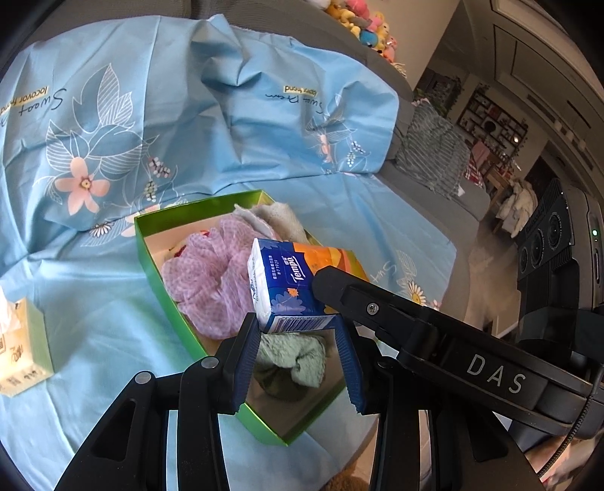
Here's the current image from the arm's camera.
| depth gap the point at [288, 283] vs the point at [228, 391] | 5.0 centimeters |
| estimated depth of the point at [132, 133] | 22.5 centimeters |
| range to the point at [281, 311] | 10.4 centimeters |
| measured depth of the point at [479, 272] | 161.1 centimeters |
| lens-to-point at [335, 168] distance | 63.6 centimeters |
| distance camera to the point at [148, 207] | 33.6 centimeters |
